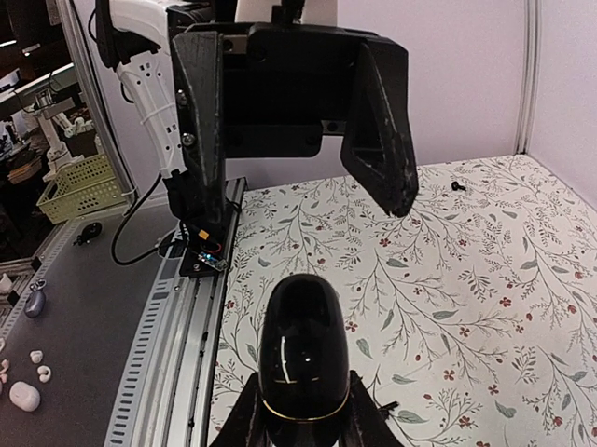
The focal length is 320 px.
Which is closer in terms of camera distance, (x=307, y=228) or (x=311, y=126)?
(x=311, y=126)

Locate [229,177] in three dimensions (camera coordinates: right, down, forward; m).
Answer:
(-0.166, -0.106, 0.743)

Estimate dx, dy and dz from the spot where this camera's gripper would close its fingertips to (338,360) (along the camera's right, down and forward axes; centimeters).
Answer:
(0.8, -1.7, -1.8)

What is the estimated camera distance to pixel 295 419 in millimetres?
65

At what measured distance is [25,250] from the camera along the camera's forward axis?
7.164ft

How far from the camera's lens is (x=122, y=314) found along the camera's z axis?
43.2 centimetres

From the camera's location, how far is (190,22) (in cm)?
21.1

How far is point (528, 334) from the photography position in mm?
302

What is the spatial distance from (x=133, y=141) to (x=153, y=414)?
590 millimetres

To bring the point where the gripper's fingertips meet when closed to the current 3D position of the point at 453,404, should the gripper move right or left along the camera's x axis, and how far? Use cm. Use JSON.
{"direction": "right", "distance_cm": 15.8}

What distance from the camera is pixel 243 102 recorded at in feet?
0.464

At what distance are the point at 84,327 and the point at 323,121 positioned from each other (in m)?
0.496

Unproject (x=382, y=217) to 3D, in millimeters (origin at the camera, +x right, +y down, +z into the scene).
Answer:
(144, -7, 538)

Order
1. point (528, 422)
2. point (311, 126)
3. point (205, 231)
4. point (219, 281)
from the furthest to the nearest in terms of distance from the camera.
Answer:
point (205, 231)
point (219, 281)
point (528, 422)
point (311, 126)

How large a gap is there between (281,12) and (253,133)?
61 mm

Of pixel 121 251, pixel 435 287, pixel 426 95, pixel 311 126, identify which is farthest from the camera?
pixel 426 95

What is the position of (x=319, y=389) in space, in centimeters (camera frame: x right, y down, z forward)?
(0.5, 4.0, 6.9)

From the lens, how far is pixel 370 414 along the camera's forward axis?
66 mm

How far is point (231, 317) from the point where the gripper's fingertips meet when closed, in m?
0.340

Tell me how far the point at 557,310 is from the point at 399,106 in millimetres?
401

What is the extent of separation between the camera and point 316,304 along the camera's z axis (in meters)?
0.090

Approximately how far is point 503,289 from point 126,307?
0.561m

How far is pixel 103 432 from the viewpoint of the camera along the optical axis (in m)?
0.273

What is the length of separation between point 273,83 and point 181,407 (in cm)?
34.5

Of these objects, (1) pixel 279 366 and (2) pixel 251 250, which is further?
(2) pixel 251 250

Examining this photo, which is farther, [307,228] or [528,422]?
[307,228]

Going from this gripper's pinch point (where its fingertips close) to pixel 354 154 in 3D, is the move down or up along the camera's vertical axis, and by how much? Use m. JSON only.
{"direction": "up", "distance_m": 0.084}
